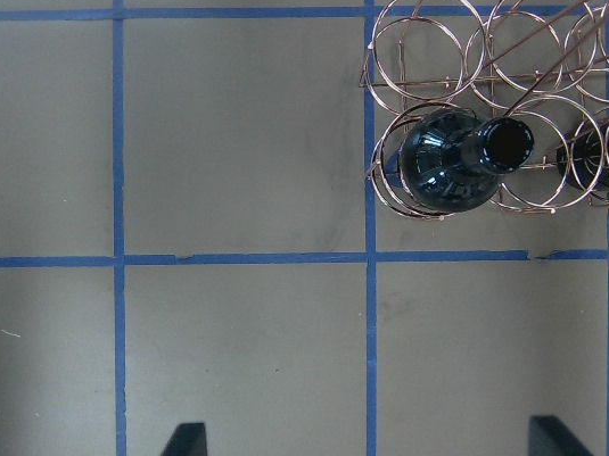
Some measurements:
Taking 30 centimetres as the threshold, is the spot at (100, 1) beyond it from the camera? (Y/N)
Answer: Y.
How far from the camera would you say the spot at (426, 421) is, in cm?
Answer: Approx. 51.0 centimetres.
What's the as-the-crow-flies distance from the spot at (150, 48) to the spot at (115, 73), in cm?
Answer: Approx. 4.2 centimetres.
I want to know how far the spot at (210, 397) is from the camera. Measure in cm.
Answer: Approx. 51.7 centimetres.
